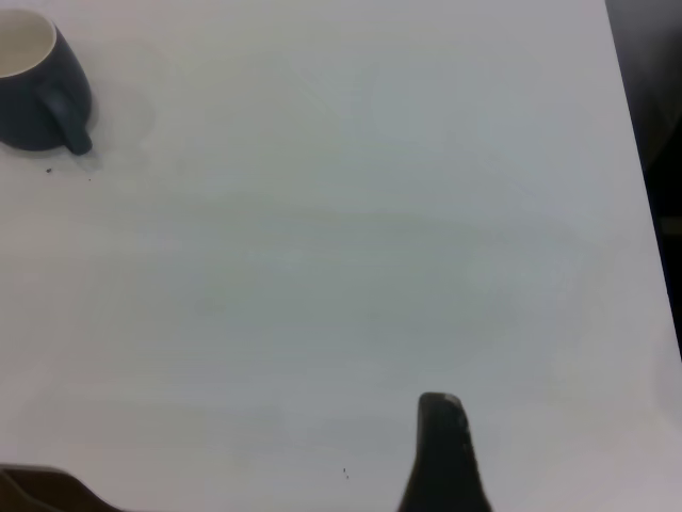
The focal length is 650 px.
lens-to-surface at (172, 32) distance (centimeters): 63.7
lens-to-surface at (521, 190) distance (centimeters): 56.0
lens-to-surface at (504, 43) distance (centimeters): 64.5
